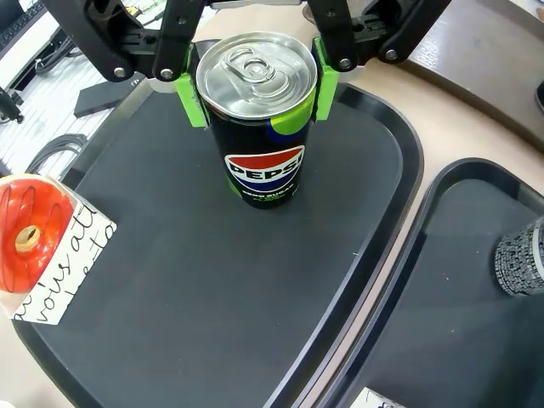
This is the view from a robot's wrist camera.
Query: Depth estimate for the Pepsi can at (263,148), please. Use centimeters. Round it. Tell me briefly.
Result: The camera sees the Pepsi can at (263,148) at a depth of 14 cm.
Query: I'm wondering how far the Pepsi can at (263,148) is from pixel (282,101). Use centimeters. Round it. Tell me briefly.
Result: Straight-line distance, pixel (282,101) to the Pepsi can at (263,148): 3 cm.
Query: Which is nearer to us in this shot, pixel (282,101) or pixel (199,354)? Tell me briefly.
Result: Of pixel (282,101) and pixel (199,354), the one in front from the camera's view is pixel (282,101).
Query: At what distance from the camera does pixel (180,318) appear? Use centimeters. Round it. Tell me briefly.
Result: In this image, the depth of pixel (180,318) is roughly 20 cm.
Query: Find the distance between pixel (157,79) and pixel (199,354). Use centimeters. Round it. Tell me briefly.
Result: The direct distance between pixel (157,79) and pixel (199,354) works out to 17 cm.
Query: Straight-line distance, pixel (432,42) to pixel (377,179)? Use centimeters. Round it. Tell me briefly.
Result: A straight line from pixel (432,42) to pixel (377,179) would be 19 cm long.
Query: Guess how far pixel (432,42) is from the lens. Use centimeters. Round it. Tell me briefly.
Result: The z-distance from the camera to pixel (432,42) is 28 cm.
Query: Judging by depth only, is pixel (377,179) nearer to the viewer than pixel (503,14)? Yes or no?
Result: Yes
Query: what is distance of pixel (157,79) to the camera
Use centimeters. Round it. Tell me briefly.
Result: Pixel (157,79) sits 10 cm from the camera.
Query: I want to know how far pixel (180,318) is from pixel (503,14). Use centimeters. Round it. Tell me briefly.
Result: Between pixel (180,318) and pixel (503,14), the distance is 56 cm.
